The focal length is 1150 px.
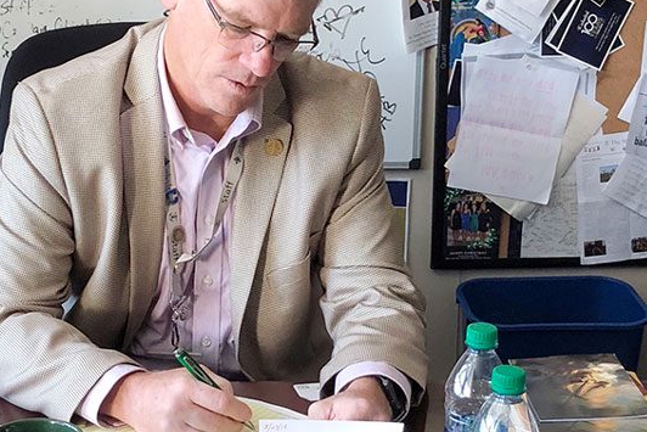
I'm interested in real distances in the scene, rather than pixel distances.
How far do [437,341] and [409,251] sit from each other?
248 millimetres

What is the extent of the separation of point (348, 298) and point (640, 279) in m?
1.51

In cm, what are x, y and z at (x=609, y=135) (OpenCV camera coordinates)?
(67, -19, 275)

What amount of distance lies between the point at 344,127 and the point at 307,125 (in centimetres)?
6

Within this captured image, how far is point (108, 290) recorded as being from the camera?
157cm

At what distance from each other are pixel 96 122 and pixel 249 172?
0.22 meters

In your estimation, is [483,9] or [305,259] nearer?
[305,259]

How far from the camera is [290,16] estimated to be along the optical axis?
1.43 m

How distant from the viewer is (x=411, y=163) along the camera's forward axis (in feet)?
8.89

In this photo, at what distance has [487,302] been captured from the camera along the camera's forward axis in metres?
2.77

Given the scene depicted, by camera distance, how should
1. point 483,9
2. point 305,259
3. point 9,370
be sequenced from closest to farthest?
point 9,370
point 305,259
point 483,9

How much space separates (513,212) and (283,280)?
1265 mm

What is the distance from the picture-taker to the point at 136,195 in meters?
1.56

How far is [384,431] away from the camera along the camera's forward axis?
3.06 feet

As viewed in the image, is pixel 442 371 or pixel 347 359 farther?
pixel 442 371

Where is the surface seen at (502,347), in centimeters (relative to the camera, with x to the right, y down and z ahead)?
(39, 29, 252)

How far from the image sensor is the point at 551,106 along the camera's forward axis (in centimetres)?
271

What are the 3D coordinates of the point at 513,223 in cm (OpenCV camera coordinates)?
(46, 2, 279)

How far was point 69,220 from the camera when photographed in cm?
154

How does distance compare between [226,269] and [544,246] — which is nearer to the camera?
[226,269]

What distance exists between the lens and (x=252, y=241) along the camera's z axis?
160cm

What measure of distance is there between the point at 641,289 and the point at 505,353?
1.80 ft

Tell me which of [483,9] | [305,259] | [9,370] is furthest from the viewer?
[483,9]
